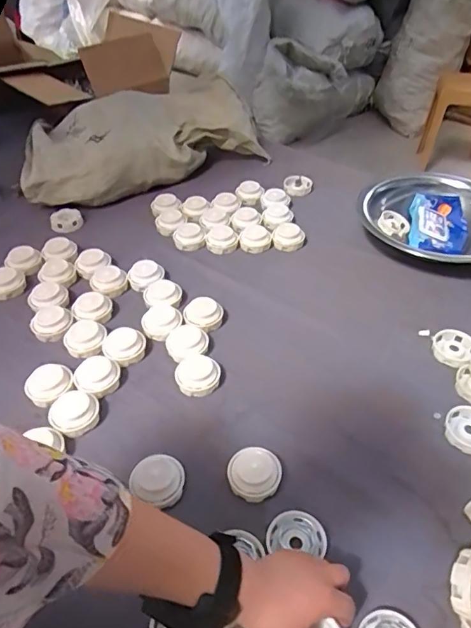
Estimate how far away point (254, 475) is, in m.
0.56
